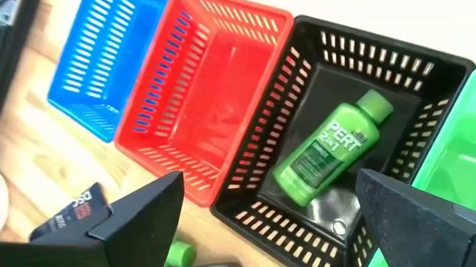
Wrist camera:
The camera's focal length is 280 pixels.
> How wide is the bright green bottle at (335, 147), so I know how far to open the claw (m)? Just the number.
0.035
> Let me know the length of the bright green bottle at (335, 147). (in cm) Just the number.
9.7
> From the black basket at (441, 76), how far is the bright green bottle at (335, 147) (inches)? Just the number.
3.0
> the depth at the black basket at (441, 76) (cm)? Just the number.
16.2
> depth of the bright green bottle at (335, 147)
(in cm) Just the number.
19.4
